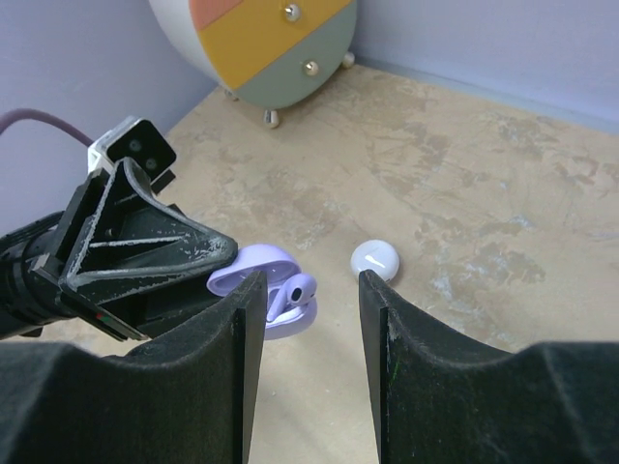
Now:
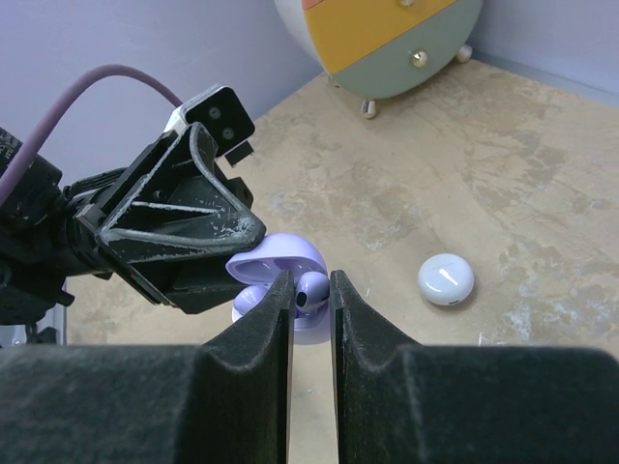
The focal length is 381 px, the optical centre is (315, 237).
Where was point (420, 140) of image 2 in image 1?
[325, 142]
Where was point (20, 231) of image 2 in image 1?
out of view
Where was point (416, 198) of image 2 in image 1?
[333, 196]
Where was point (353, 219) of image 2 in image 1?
[279, 225]
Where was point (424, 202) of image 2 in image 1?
[340, 198]
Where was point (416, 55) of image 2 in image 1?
[308, 65]
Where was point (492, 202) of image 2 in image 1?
[399, 188]
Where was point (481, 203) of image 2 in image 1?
[390, 191]
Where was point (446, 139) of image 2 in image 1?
[348, 139]
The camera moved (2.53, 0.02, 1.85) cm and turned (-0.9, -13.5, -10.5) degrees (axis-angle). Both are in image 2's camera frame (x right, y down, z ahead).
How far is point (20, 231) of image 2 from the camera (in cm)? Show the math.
Match in image 1: out of view, so can't triangulate
Estimated depth: about 24.3 cm
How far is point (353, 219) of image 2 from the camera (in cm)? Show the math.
Match in image 1: (279, 225)
Lens distortion: small
With the camera's turn undone = (279, 225) rotated by (0.9, 13.5, 10.5) degrees = (372, 221)
Shift in x = 372 - 353 = 19 px
Pixels from centre = 372 - 315 = 57 px
Depth = (focal length * move right - pixels from centre * move ahead) / shift = (381 * 2.53 - 57 * 1.85) / 19 = (963.93 - 105.45) / 19 = 858.48 / 19 = 45.2 cm
